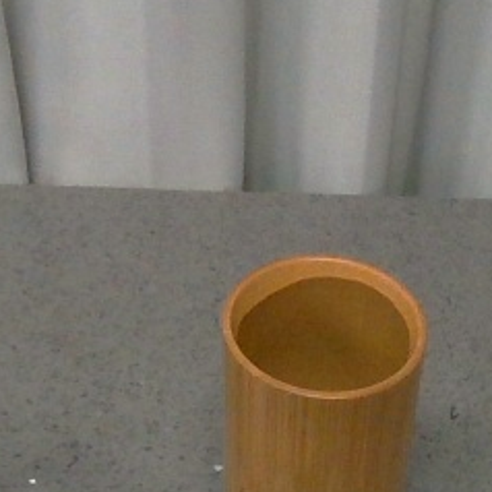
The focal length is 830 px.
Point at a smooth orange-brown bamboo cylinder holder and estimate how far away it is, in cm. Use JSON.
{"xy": [325, 337], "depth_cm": 37.5}
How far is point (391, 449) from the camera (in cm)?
32.2
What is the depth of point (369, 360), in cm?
36.6
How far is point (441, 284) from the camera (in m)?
0.549
